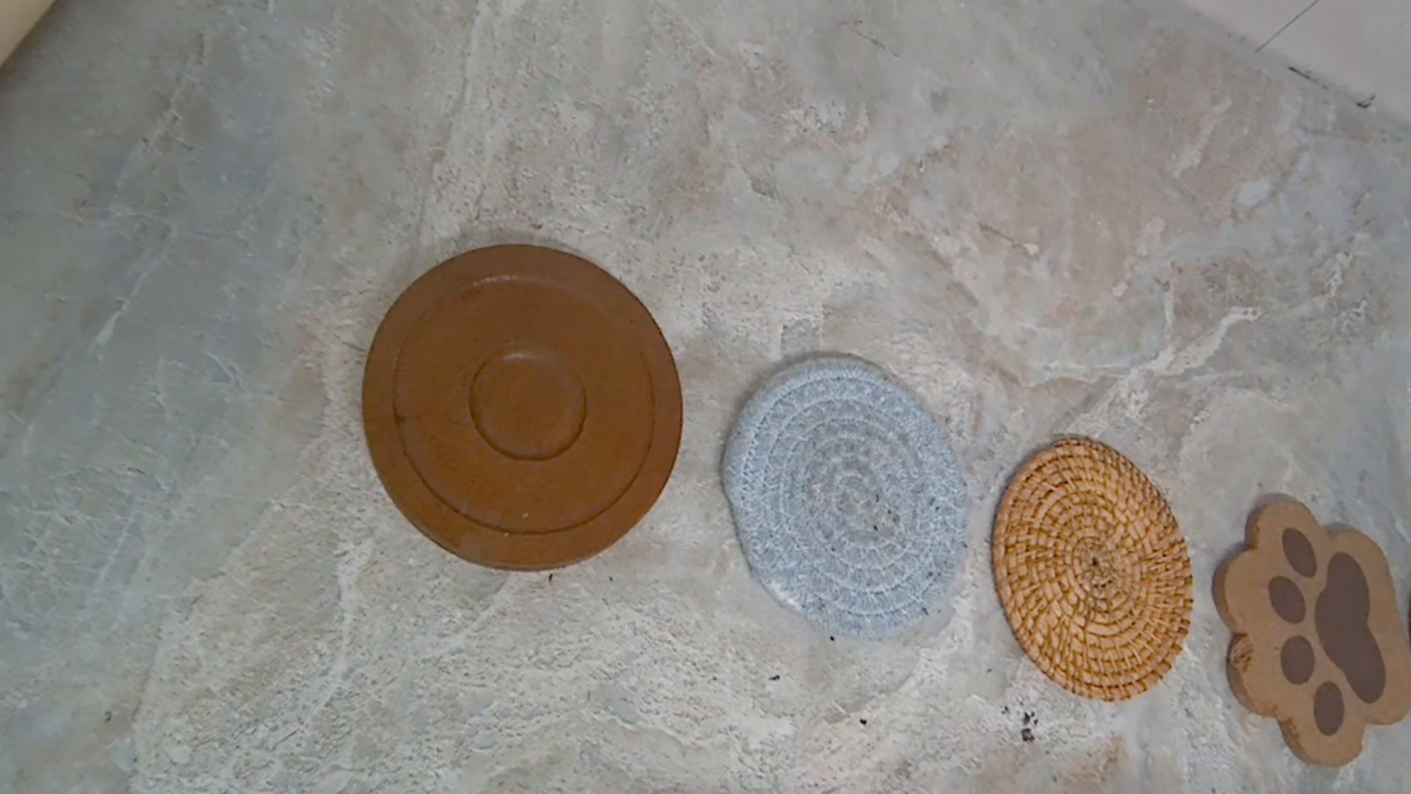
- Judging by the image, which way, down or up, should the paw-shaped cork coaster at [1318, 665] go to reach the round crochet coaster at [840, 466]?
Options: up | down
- up
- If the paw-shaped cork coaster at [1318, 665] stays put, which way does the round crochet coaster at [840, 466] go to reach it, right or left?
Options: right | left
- right
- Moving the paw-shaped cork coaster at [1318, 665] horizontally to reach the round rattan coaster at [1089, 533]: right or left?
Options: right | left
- left
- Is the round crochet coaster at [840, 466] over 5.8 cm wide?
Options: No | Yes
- Yes
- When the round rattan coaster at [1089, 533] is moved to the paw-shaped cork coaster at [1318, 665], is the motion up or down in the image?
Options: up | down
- down
